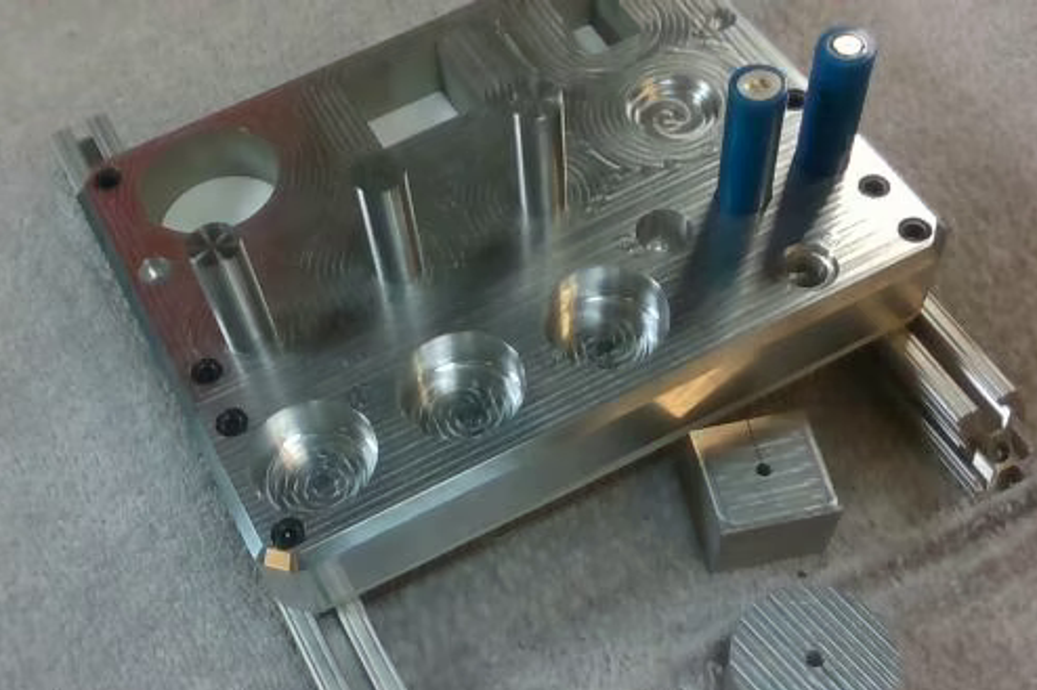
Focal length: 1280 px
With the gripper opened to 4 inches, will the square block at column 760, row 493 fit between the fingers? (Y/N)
Y
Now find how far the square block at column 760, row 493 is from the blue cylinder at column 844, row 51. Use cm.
13.6
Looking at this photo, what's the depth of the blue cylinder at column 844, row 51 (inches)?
15.4
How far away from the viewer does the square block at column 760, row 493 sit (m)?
0.408
